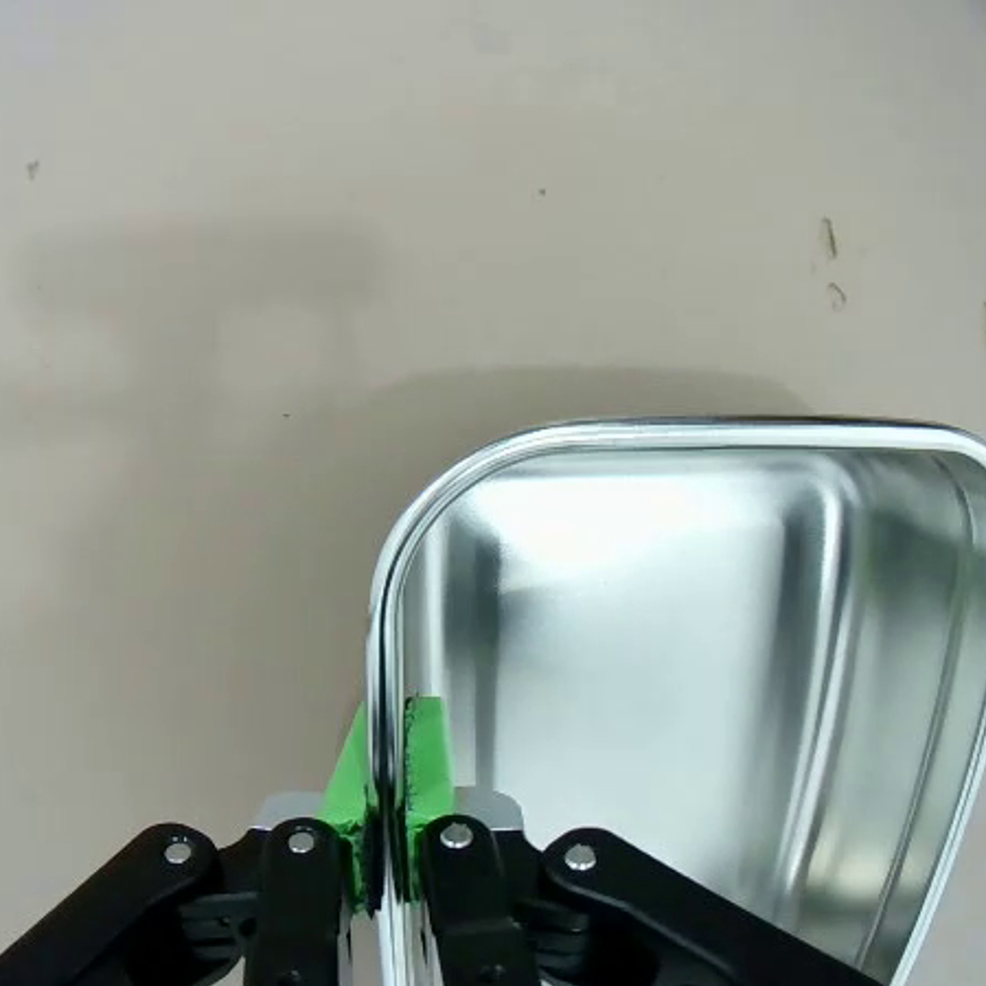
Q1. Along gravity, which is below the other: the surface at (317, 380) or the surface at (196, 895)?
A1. the surface at (317, 380)

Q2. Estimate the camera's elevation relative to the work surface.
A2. ~17.7 centimetres

